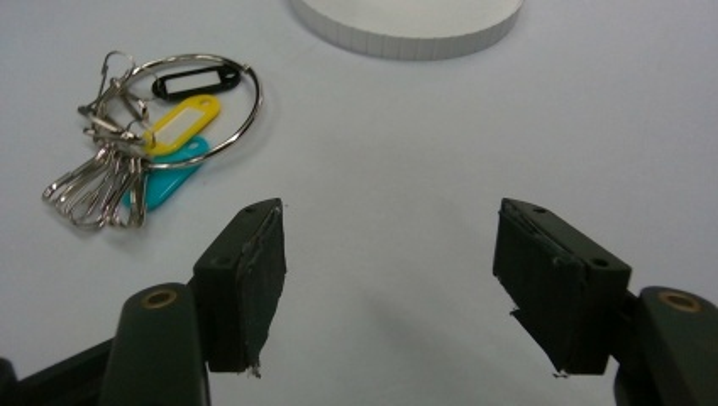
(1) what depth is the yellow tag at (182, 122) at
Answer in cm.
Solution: Approx. 18.8 cm
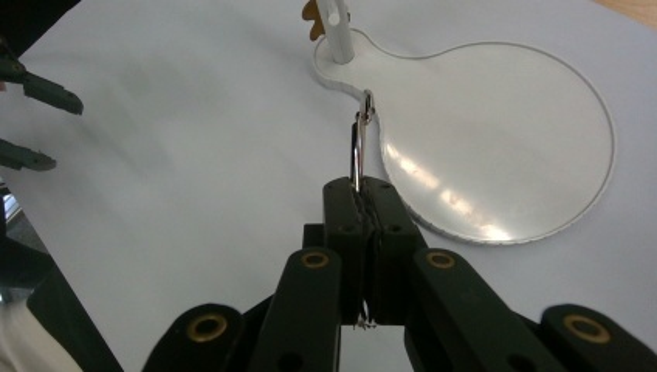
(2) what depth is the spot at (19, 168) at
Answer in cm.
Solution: Approx. 25.0 cm
